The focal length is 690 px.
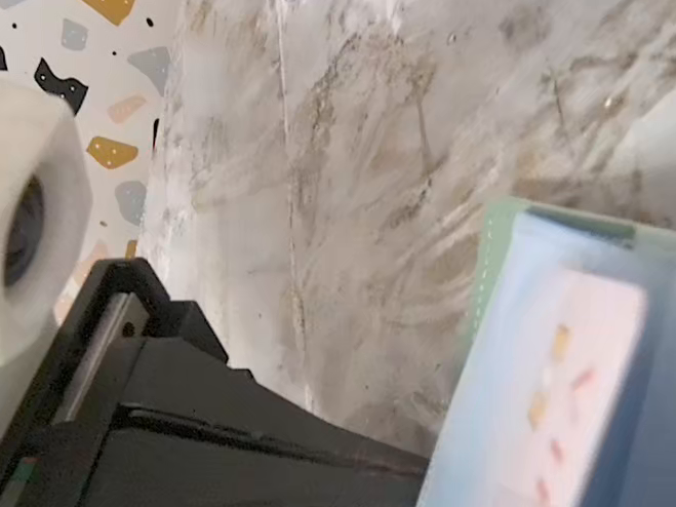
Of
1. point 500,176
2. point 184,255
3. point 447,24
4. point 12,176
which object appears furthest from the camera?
point 184,255

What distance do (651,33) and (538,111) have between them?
32 mm

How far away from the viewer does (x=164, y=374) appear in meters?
0.165

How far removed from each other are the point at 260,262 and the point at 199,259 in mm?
110

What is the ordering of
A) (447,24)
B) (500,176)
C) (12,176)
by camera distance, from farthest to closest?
(447,24) → (500,176) → (12,176)

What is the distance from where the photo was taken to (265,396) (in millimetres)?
162

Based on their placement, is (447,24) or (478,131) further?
(447,24)

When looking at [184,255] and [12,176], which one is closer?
[12,176]

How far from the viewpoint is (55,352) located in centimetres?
17.2

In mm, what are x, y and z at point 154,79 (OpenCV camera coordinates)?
(-156, -137, 642)

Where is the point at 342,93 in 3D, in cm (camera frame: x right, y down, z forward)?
(0.3, -5.3, 26.2)

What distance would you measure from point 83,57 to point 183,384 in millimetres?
521

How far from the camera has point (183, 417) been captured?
15.8 centimetres

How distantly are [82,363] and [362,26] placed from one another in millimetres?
146

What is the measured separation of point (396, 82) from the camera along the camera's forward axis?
225 millimetres

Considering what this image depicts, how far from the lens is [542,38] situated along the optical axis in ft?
0.532

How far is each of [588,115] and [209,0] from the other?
371mm

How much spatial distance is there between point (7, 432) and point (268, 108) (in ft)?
0.693

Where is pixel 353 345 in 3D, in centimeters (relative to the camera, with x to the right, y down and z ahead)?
(0.6, 2.9, 22.7)

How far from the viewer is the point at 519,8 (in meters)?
0.172

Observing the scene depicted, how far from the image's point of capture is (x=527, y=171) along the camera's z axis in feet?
0.523

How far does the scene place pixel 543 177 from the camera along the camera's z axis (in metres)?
0.155

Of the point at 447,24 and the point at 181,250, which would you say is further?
the point at 181,250
